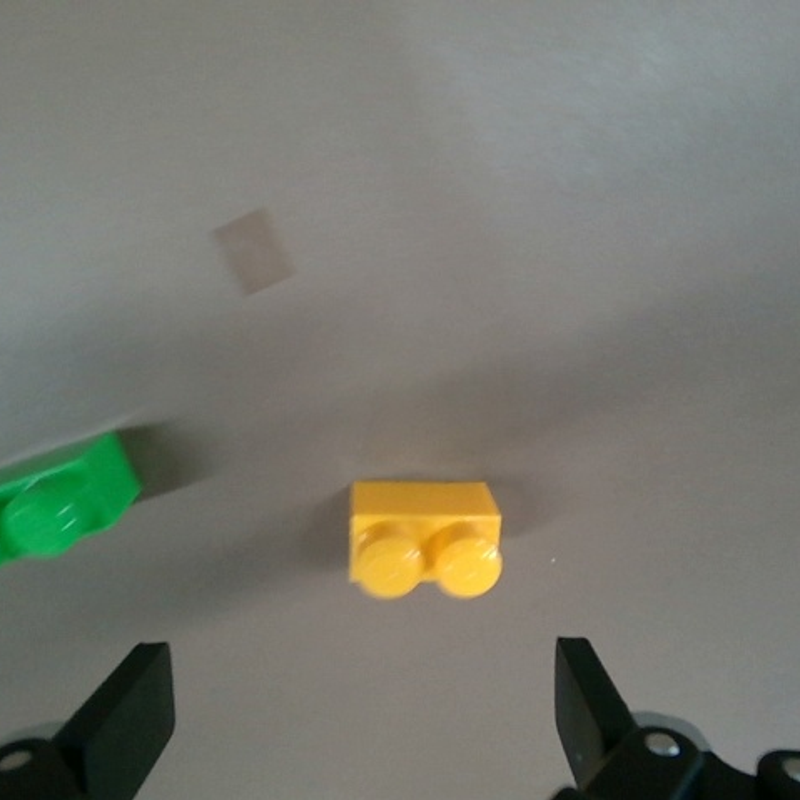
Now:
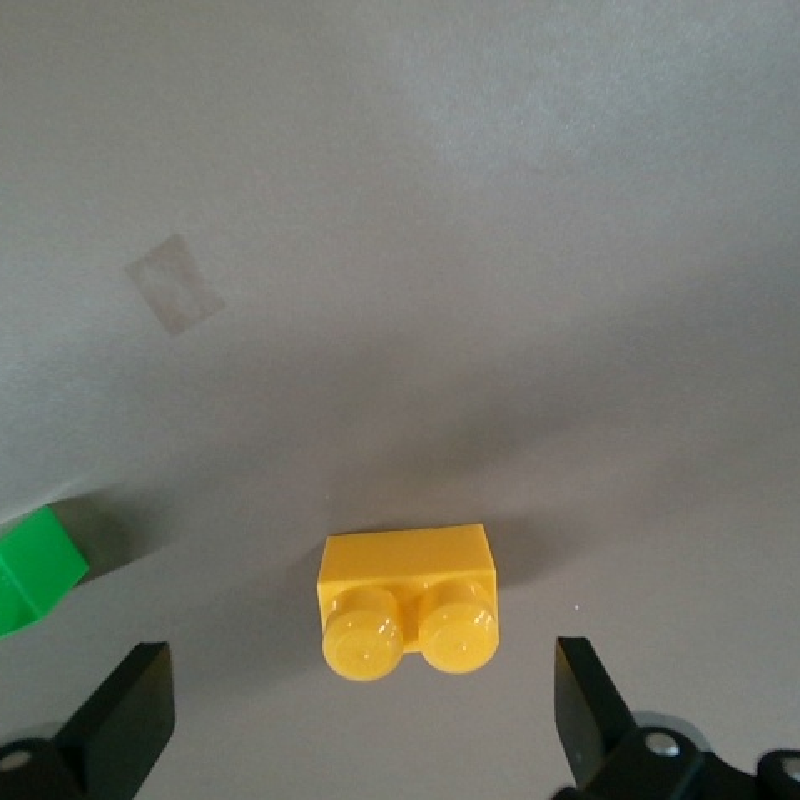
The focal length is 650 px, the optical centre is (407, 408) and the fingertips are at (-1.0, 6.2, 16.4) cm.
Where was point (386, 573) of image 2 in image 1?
[408, 513]
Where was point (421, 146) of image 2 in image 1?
[475, 161]
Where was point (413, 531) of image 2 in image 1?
[427, 483]
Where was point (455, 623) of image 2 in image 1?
[466, 556]
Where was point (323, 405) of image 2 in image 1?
[365, 368]
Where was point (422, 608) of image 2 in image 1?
[439, 543]
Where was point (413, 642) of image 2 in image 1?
[430, 570]
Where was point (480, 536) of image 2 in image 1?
[484, 491]
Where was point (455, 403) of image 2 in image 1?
[476, 378]
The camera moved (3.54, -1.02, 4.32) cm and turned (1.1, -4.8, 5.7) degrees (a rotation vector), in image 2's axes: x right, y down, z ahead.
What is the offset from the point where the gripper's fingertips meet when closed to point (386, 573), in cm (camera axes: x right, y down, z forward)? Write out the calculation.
Same point in image 1: (408, 513)
Lens distortion: small
With the camera's turn undone = (408, 513) rotated by (-1.1, 4.8, -5.7) degrees = (474, 523)
Parallax in x = 474 - 386 = 88 px
Pixels from centre = 474 - 407 = 67 px
Depth = (focal length × move right - pixels from centre × move ahead) / parallax = (650 × 3.54 - 67 × 4.32) / 88 = (2301 - 289.44) / 88 = 2011.56 / 88 = 22.9 cm
Right of the camera = (x - centre x) × depth / focal length = (386 - 407) × 22.9 / 650 = -0.7 cm
Down from the camera = (y - centre y) × depth / focal length = (573 - 408) × 22.9 / 650 = 5.8 cm
From the fingertips = (right, down, depth) - fingertips = (-0.7, 5.8, 22.9) - (-1.0, 6.2, 16.4) = (0.3, -0.4, 6.5) cm
Would the fingertips close on that exact spot? no
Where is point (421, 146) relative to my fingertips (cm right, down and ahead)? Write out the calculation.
Same point in image 1: (475, 161)
Lens distortion: small
With the camera's turn undone = (475, 161) rotated by (-1.1, 4.8, -5.7) degrees = (505, 164)
Parallax in x = 505 - 421 = 84 px
Pixels from centre = 505 - 407 = 98 px
Depth = (focal length × move right - pixels from centre × move ahead) / parallax = (650 × 3.54 - 98 × 4.32) / 84 = (2301 - 423.36) / 84 = 1877.64 / 84 = 22.4 cm
Right of the camera = (x - centre x) × depth / focal length = (421 - 407) × 22.4 / 650 = 0.5 cm
Down from the camera = (y - centre y) × depth / focal length = (146 - 408) × 22.4 / 650 = -9.0 cm
From the fingertips = (right, down, depth) - fingertips = (0.5, -9.0, 22.4) - (-1.0, 6.2, 16.4) = (1.5, -15.2, 6.0) cm
Would the fingertips close on that exact spot? no
